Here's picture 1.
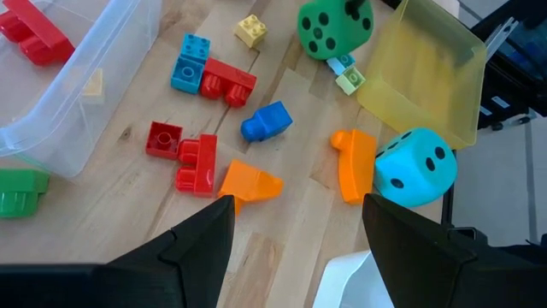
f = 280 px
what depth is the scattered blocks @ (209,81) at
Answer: 12.9 inches
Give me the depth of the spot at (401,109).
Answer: 16.0 inches
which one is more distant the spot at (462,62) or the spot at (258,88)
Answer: The spot at (462,62)
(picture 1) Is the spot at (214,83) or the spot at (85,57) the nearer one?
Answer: The spot at (85,57)
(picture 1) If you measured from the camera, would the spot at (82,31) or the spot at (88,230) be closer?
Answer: The spot at (88,230)
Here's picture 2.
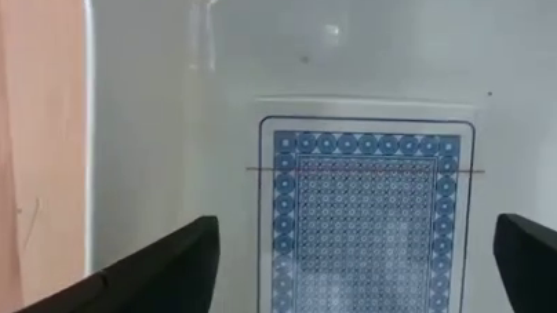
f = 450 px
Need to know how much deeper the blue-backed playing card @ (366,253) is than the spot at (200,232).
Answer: 1.5 inches
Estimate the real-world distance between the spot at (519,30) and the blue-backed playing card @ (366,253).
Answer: 3.4 inches
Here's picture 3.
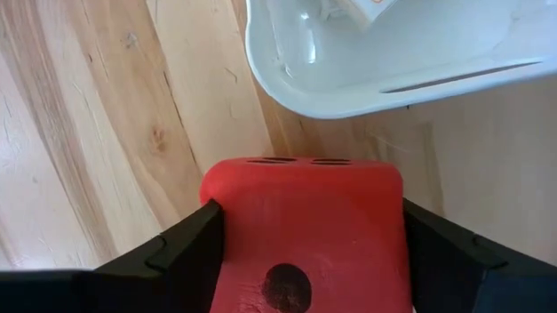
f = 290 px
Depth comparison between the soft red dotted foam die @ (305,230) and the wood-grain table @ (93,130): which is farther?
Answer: The wood-grain table
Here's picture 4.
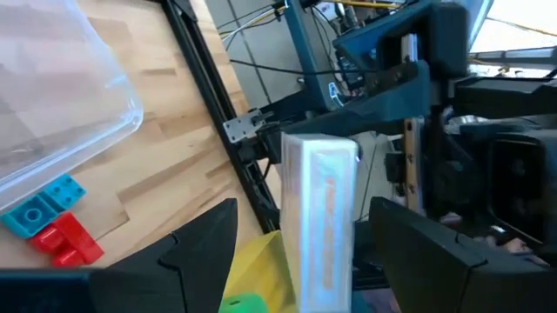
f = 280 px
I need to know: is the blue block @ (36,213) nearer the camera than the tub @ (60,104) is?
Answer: Yep
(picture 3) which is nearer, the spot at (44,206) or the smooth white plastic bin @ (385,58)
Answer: The smooth white plastic bin @ (385,58)
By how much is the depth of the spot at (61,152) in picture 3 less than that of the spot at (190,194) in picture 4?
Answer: 14.2 inches
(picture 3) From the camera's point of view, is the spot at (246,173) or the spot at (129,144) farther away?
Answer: The spot at (129,144)
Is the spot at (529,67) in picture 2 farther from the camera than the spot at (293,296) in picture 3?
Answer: Yep
